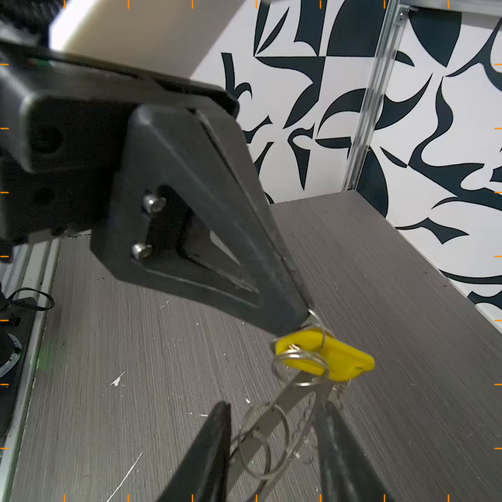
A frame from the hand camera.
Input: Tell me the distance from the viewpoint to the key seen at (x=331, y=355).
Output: 10.6 centimetres
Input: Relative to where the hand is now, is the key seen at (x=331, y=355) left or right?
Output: right
